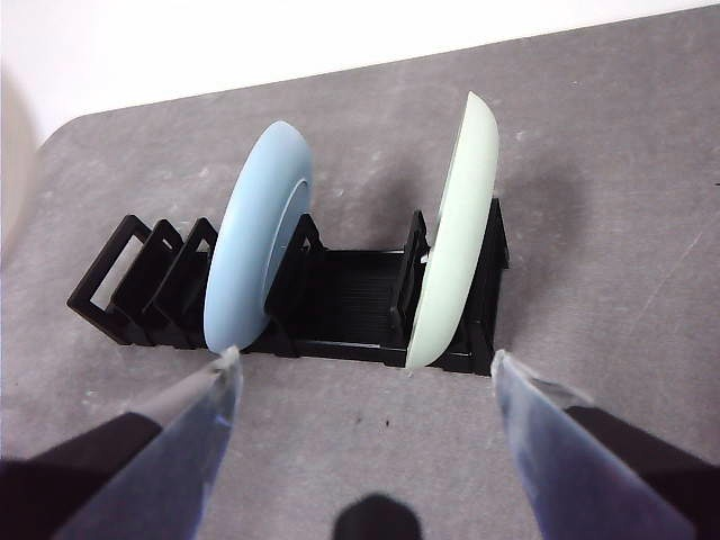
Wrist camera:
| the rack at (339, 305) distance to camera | 486 millimeters |
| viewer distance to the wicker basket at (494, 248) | not in the image |
